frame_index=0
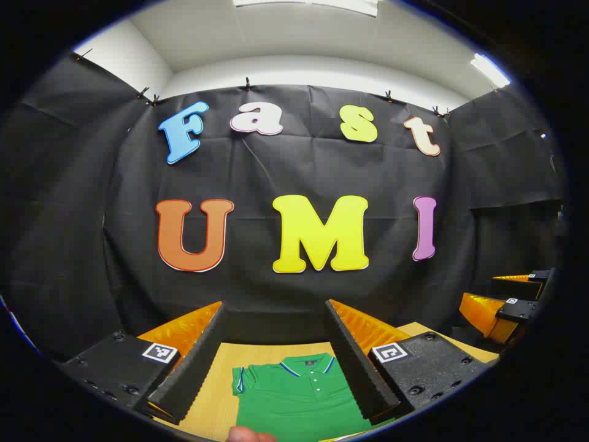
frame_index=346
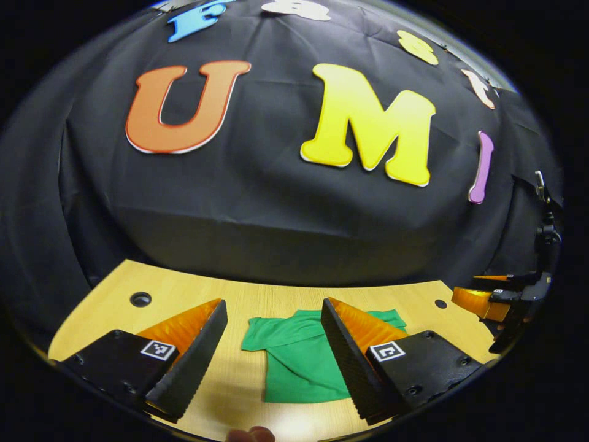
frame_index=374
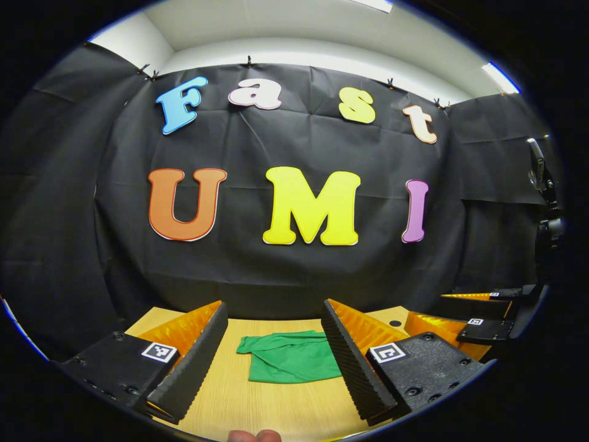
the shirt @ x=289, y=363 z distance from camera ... 38 centimeters
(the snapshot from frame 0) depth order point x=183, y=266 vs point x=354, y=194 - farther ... point x=354, y=194
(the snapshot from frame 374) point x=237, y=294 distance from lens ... 63 centimeters
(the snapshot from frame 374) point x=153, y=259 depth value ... 58 centimeters
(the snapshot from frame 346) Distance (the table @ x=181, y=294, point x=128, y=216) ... 27 centimeters
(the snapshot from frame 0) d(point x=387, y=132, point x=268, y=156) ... 54 centimeters
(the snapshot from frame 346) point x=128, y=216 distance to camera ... 37 centimeters
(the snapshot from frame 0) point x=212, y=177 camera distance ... 67 centimeters
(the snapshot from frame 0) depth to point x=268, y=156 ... 69 centimeters
